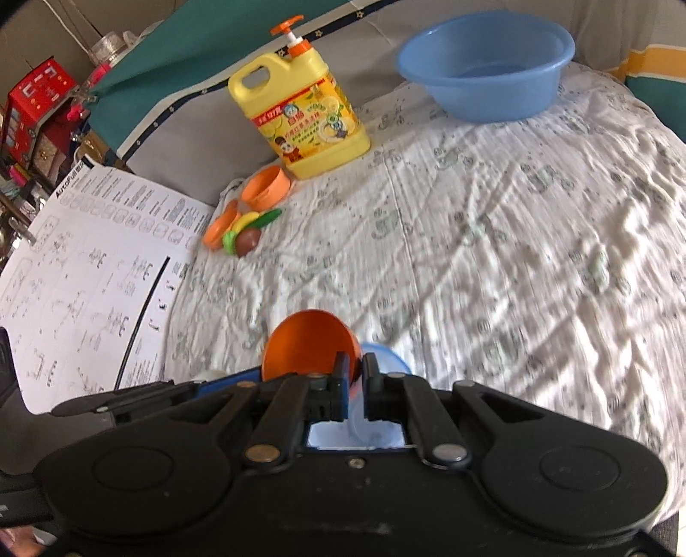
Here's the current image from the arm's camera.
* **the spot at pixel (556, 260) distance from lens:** 0.241 m
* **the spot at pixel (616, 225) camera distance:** 0.220 m
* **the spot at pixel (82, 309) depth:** 0.471 m
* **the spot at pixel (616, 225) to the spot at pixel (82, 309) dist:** 0.847 m
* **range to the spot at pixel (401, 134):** 0.460 m
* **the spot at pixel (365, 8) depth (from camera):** 0.406 m
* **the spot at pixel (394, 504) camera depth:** 0.043 m
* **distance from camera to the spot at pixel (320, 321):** 0.170 m
